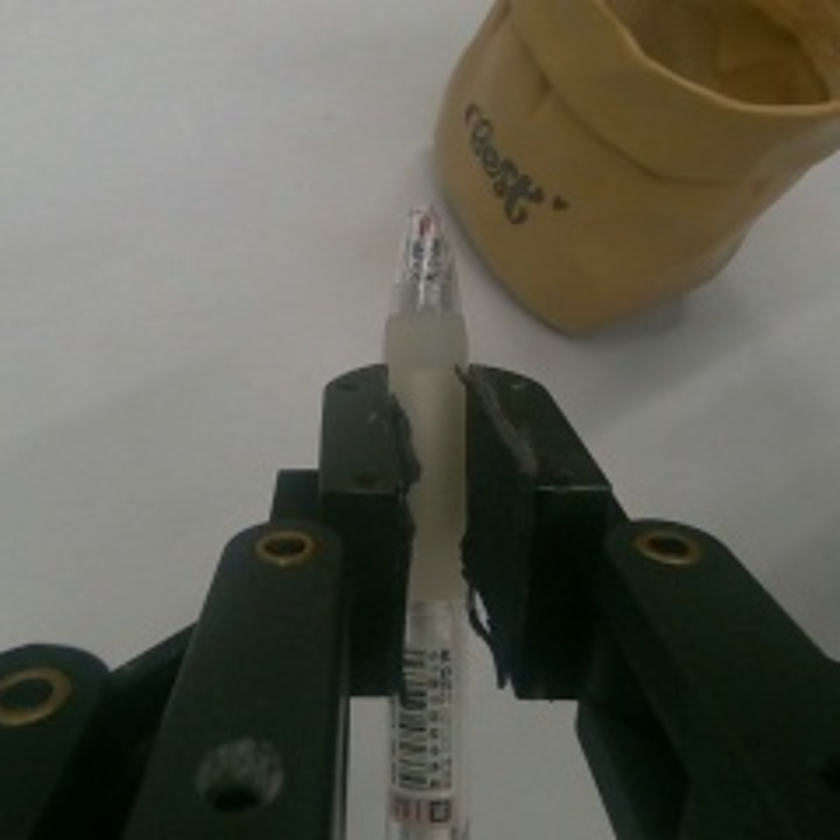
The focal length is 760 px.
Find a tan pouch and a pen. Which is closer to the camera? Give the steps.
Tan pouch: pixel (659, 159), depth ≈ 14.5 cm
Pen: pixel (425, 351), depth ≈ 10.3 cm
Compare the depths: 10.3 < 14.5
Closer: pen
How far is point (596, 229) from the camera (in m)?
0.165
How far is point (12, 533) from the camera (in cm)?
15.6
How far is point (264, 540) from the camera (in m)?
0.076
